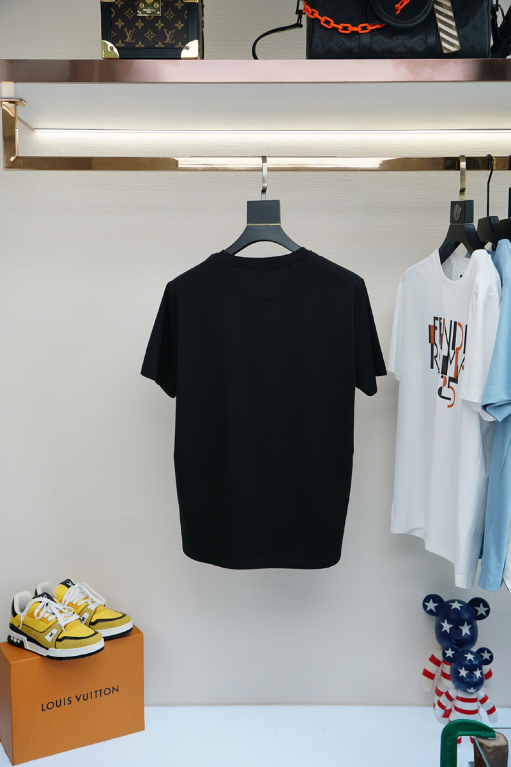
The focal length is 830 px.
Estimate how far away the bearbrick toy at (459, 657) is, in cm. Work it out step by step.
Edge pixels: (438, 594), (442, 723)
Real size across the line of sight ≈ 34.6 cm
Size in pixels = √((442 - 438)² + (723 - 594)²) = 129 px
Depth = focal length × real size / size in pixels = 830 × 34.6 / 129 = 222.6 cm
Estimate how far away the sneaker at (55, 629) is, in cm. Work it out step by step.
Edge pixels: (11, 612), (104, 646)
Real size across the line of sight ≈ 24.9 cm
Size in pixels = √((104 - 11)² + (646 - 612)²) = 99 px
Depth = focal length × real size / size in pixels = 830 × 24.9 / 99 = 208.8 cm
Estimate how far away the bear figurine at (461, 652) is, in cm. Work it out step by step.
Edge pixels: (437, 594), (446, 723)
Real size across the line of sight ≈ 34.8 cm
Size in pixels = √((446 - 437)² + (723 - 594)²) = 129 px
Depth = focal length × real size / size in pixels = 830 × 34.8 / 129 = 223.9 cm
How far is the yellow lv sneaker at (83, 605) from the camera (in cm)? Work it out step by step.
Edge pixels: (43, 582), (124, 634)
Real size across the line of sight ≈ 25.7 cm
Size in pixels = √((124 - 43)² + (634 - 582)²) = 96 px
Depth = focal length × real size / size in pixels = 830 × 25.7 / 96 = 222.2 cm
